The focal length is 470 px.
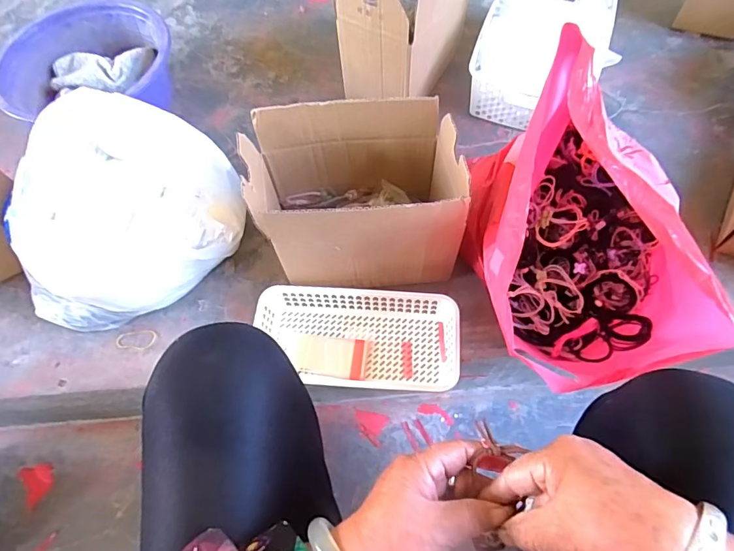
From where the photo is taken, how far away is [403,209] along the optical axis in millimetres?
487

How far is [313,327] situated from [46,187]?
40.0 centimetres

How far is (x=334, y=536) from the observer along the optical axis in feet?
0.958

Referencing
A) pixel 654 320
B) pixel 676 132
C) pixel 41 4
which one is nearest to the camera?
pixel 654 320

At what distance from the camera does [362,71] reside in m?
0.772

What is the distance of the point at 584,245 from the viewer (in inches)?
23.15

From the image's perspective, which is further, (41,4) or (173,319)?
(41,4)

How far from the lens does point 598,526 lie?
245 mm

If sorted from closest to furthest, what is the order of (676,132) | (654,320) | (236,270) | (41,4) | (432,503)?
(432,503) < (654,320) < (236,270) < (676,132) < (41,4)

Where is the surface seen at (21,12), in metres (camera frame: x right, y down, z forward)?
(-0.752, -0.573, 1.018)

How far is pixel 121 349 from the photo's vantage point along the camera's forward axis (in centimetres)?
66.7

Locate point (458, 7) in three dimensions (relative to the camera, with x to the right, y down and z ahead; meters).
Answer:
(0.147, -0.432, 0.756)

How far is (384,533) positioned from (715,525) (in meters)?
0.171

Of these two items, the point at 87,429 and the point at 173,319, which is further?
the point at 87,429

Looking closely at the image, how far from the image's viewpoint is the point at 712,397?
0.362 metres

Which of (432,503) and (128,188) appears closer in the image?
(432,503)

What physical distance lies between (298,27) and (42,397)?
2.598 ft

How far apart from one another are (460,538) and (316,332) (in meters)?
0.395

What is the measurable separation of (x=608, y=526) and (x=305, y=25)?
3.200ft

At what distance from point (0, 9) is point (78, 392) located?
0.928 meters

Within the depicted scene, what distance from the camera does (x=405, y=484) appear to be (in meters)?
0.296

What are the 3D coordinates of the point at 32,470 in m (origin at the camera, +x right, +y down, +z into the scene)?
(-0.552, 0.322, 0.774)

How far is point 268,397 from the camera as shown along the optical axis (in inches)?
14.78
